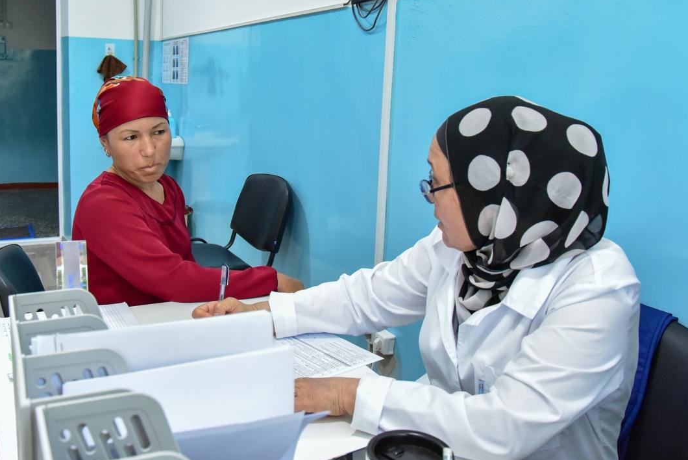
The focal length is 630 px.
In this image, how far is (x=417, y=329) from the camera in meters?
2.12

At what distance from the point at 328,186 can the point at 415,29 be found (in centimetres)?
76

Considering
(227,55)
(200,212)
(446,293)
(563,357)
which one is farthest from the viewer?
(200,212)

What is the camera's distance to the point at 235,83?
3.29m

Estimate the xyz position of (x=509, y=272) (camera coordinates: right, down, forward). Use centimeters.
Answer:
(31, 8, 121)

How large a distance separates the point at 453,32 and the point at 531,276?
3.14ft

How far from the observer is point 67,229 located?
4.80m

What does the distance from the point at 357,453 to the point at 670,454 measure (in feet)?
2.04

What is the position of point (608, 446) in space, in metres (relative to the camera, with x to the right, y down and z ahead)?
(0.51, 0.41, 1.22)

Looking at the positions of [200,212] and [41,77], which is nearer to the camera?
[200,212]

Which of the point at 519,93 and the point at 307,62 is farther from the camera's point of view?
the point at 307,62

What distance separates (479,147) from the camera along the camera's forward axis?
3.71 feet

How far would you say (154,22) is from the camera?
14.4ft

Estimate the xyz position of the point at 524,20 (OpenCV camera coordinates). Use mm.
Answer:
(462, -535, 1630)

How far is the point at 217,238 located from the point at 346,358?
97.5 inches

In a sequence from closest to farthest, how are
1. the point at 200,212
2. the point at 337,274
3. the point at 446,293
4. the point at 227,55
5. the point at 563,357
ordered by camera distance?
the point at 563,357 < the point at 446,293 < the point at 337,274 < the point at 227,55 < the point at 200,212

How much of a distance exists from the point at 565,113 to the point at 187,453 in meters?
1.27

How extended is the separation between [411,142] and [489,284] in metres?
0.92

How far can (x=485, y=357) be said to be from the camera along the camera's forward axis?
1232 mm

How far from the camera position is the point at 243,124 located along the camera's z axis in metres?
3.23

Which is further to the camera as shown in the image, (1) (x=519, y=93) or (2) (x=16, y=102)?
(2) (x=16, y=102)

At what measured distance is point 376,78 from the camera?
7.31 feet

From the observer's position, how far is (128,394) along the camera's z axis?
1.80 feet
